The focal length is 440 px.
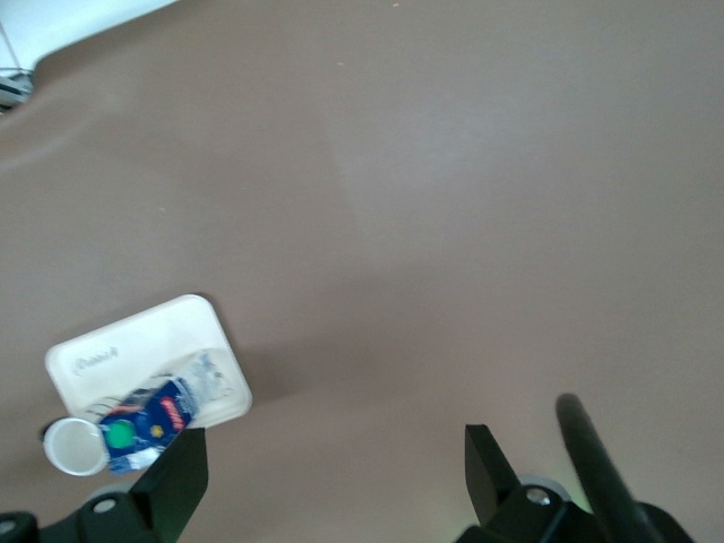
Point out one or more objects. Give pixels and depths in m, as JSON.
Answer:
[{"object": "tray", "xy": [126, 345], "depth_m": 0.729}]

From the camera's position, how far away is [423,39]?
0.637m

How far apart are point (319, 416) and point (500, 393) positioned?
0.993 ft

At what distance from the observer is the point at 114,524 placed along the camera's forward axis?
0.316 ft

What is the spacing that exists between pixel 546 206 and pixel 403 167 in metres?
0.227

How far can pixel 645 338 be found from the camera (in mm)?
690

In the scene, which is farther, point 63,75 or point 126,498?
point 63,75

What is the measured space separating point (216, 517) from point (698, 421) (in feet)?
2.737

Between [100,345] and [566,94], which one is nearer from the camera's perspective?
[566,94]

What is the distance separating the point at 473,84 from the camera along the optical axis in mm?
644

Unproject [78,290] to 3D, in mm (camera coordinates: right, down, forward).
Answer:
(-475, 28, 721)

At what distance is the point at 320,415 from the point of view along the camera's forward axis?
2.414ft

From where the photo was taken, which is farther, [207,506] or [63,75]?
[207,506]

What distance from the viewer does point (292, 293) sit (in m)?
0.706

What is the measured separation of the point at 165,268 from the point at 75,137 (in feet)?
0.810

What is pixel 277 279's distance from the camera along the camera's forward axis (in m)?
0.703

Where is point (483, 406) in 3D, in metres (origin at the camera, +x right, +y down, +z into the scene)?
(0.196, 0.220, 0.720)

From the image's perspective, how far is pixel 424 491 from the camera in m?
0.748
